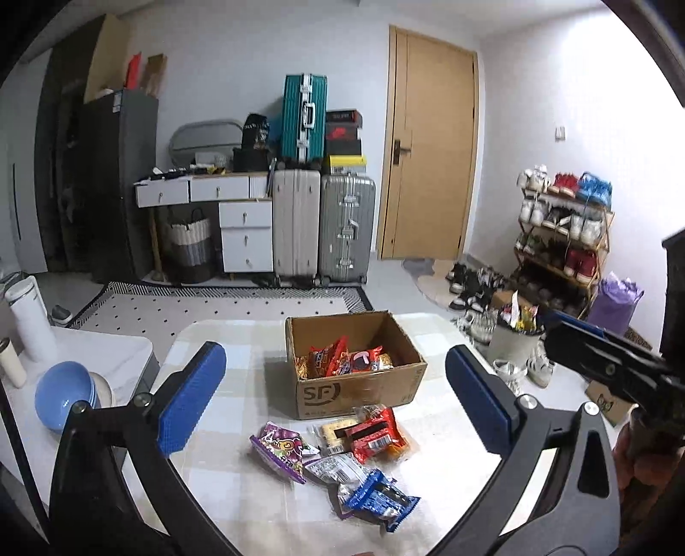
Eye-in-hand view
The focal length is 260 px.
[request] Now find how far the spot at pixel [480, 211] is from the spot at pixel [139, 320]. Use feet.
[reply] 11.7
[request] Now find how far the spot at pixel [226, 236] is from the spot at pixel [356, 277]. Use feet.
[reply] 3.6
[request] Now find how far the spot at pixel [342, 175] is from the spot at pixel [171, 325]. Use feet.
[reply] 5.5
[request] In terms of distance from the camera, by what margin does the spot at pixel [226, 236] exceed the spot at pixel [139, 320]? Use feet.
[reply] 1.4
[request] Along the viewing direction, how far away is the spot at pixel [171, 325]? Use feet.
[reply] 5.0
